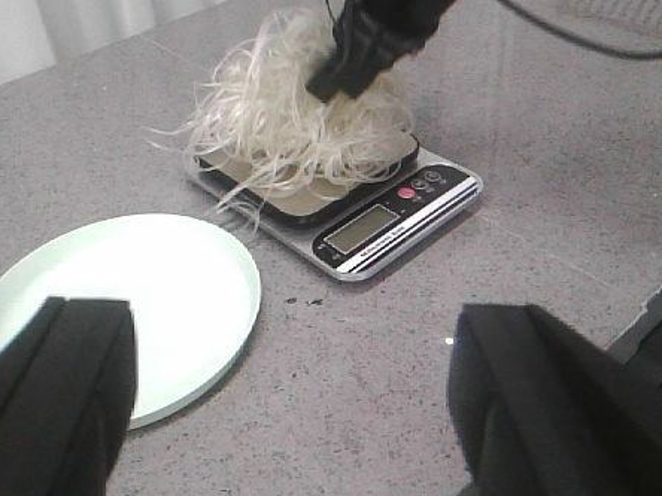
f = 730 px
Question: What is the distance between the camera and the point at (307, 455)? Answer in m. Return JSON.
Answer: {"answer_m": 0.395}

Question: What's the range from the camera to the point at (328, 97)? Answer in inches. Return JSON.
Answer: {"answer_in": 19.3}

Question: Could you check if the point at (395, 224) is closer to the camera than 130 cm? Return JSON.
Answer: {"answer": true}

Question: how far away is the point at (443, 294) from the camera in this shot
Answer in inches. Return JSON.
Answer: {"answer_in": 18.9}

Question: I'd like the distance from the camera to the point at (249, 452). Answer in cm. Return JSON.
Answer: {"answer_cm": 39.9}

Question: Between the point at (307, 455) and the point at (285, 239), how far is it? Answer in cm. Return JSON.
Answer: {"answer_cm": 15.5}

